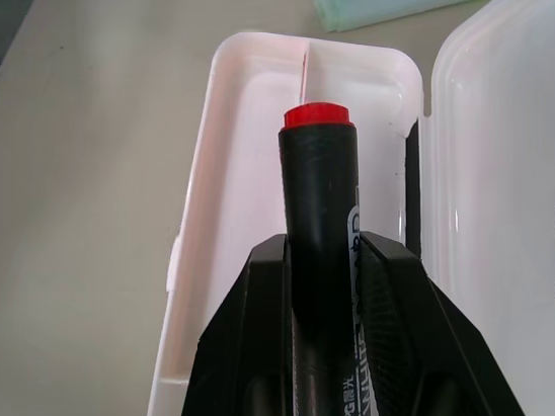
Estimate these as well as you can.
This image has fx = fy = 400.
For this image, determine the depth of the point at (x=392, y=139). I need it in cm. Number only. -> 16.5
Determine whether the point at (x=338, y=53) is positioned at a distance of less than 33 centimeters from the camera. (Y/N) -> Y
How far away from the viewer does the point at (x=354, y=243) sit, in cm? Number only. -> 9.2
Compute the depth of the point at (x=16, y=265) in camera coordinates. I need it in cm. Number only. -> 15.2
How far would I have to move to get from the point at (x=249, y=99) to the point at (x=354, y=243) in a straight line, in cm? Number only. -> 9.8
